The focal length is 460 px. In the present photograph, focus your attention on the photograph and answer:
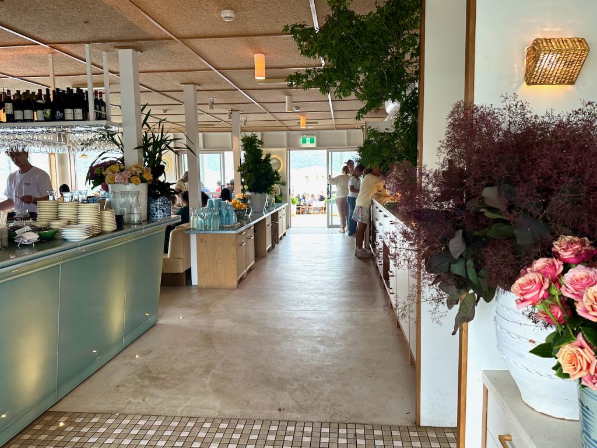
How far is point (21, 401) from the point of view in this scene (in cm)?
269

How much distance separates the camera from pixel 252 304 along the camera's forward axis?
538 cm

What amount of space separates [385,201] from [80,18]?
390 centimetres

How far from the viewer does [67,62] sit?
5285mm

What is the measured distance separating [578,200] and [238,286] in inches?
214

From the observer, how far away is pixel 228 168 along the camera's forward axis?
14.3 metres

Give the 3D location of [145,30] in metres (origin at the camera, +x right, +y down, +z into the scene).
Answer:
(-1.41, -1.78, 4.23)

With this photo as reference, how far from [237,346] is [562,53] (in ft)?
11.0

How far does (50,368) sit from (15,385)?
33cm

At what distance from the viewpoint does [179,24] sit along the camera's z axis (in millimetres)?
4094

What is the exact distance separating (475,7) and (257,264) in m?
6.55

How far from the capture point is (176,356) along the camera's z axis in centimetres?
386

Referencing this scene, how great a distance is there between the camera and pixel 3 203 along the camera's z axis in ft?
19.1

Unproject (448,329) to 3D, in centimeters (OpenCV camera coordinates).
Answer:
(90, 64, 276)

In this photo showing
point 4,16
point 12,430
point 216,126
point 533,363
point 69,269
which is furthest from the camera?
point 216,126

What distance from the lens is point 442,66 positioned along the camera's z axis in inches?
102

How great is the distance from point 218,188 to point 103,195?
8.58 meters

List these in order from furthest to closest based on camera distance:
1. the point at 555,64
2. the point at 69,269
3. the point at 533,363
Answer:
the point at 69,269 > the point at 555,64 > the point at 533,363

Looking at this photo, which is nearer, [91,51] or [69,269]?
[69,269]

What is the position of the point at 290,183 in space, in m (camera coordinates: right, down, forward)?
(-0.25, -1.22, 13.80)

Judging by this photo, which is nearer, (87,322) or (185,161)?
(87,322)

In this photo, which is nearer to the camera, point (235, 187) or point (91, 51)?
point (91, 51)

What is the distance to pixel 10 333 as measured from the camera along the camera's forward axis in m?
2.57
